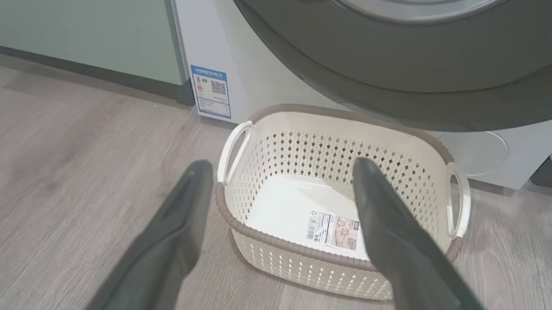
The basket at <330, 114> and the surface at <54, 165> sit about 53.6 cm from each other.
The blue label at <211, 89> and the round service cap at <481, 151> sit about 48.9 cm from each other.
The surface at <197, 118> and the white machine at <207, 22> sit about 25.8 cm from each other.
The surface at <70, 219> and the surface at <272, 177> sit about 35.0 cm from each other.
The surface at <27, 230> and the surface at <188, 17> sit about 44.1 cm from each other.
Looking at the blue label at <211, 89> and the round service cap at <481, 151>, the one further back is the blue label.
